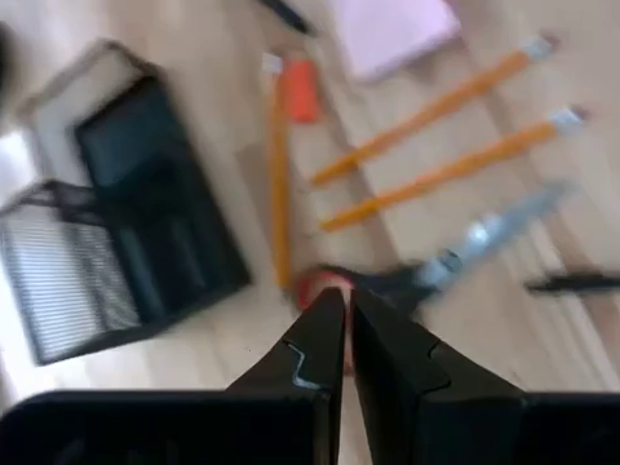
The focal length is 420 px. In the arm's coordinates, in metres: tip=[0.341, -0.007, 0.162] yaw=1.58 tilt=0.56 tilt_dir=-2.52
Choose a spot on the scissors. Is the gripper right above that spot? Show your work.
Scissors: pixel (406, 284)
Spot straight below the gripper: (421, 290)
Error right in the image ≈ -0.010 m
Error up in the image ≈ 0.003 m
Image right, in the arm's axes = (cos(yaw), sin(yaw)) = (cos(1.58), sin(1.58)) = (-0.009, 1.000)
Image up, in the arm's axes = (-sin(yaw), cos(yaw)) = (-1.000, -0.009)
Move = error right · image right + error up · image up = -0.010 · (-0.009, 1.000) + 0.003 · (-1.000, -0.009) = (-0.003, -0.010) m
Target = tip + move = (0.341, -0.007) + (-0.003, -0.010) = (0.338, -0.017) m
Length of the move = √((-0.003)² + (-0.010)²) = 0.010 m
Lined up (within 0.02 m)? 0.010 < 0.02, so yes
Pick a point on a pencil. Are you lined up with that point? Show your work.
Pencil: pixel (566, 120)
Spot straight below the gripper: (421, 290)
Error right in the image ≈ 0.087 m
Error up in the image ≈ 0.099 m
Image right, in the arm's axes = (cos(yaw), sin(yaw)) = (cos(1.58), sin(1.58)) = (-0.009, 1.000)
Image up, in the arm's axes = (-sin(yaw), cos(yaw)) = (-1.000, -0.009)
Move = error right · image right + error up · image up = 0.087 · (-0.009, 1.000) + 0.099 · (-1.000, -0.009) = (-0.100, 0.086) m
Target = tip + move = (0.341, -0.007) + (-0.100, 0.086) = (0.241, 0.079) m
Length of the move = √((-0.100)² + 0.086²) = 0.132 m
Lined up (within 0.02 m)? 0.132 ≥ 0.02, so no
